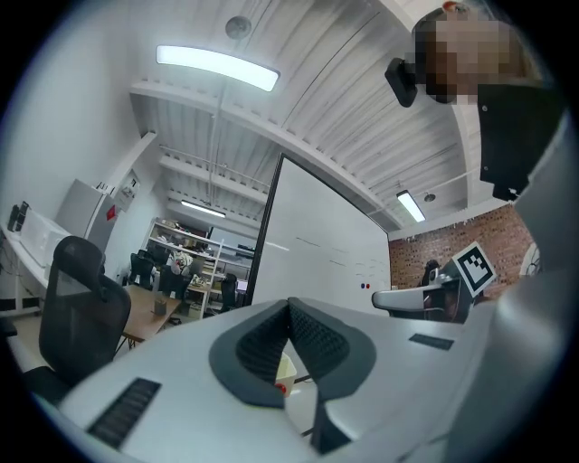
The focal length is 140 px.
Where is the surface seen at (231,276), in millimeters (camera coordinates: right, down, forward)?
(-1256, 977, 2673)

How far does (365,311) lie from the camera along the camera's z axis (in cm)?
69.9

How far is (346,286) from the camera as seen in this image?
632 mm

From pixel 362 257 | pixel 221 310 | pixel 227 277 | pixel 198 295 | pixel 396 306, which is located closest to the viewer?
pixel 396 306

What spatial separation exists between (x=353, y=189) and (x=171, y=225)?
454.4 centimetres

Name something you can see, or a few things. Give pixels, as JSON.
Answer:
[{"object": "box", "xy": [283, 369]}]

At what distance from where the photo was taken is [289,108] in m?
1.378

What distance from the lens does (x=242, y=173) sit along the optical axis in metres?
2.593

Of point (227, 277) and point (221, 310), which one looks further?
point (227, 277)

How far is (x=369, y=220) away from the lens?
1007 mm

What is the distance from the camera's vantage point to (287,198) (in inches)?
21.39

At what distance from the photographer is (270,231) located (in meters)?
0.461

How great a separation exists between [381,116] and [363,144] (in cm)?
48.0

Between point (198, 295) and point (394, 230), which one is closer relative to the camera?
point (198, 295)

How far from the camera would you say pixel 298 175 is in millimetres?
626

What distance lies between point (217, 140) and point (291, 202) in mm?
2233

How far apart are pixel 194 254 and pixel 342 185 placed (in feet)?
13.821

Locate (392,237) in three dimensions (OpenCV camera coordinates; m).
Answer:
(2.930, 0.211, 3.424)
